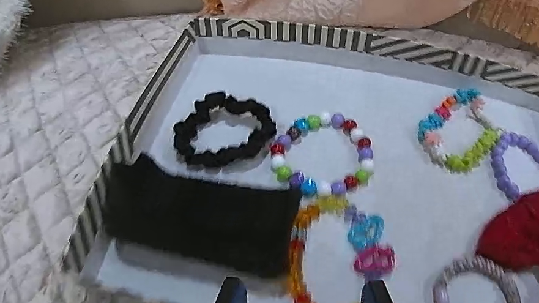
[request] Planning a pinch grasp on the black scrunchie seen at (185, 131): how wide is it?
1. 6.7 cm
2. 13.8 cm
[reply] 1. 6.7 cm
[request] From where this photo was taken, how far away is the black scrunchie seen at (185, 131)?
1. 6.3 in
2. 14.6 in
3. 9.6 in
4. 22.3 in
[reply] 3. 9.6 in
